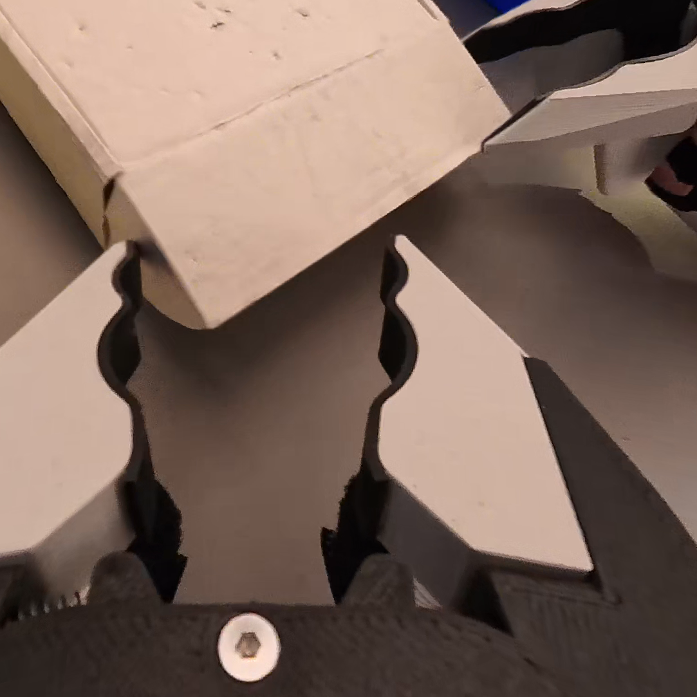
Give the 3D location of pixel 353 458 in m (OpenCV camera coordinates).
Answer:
(0.000, 0.038, 0.198)

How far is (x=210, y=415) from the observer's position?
0.590ft

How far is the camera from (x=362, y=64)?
174 mm

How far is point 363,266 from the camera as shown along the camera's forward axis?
0.222 meters

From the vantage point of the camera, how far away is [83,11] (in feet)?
0.450

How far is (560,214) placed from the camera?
0.279 meters

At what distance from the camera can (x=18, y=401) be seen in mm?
77

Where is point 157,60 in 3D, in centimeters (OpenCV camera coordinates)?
(-5.9, -8.9, 14.3)

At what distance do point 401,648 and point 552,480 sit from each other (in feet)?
0.111

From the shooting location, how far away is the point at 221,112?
148 millimetres

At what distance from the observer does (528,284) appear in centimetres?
25.8

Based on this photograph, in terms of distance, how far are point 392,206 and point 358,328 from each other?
0.189 ft

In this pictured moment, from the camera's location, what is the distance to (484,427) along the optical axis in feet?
0.276

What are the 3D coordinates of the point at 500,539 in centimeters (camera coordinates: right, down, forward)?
(1.7, 2.2, 7.0)
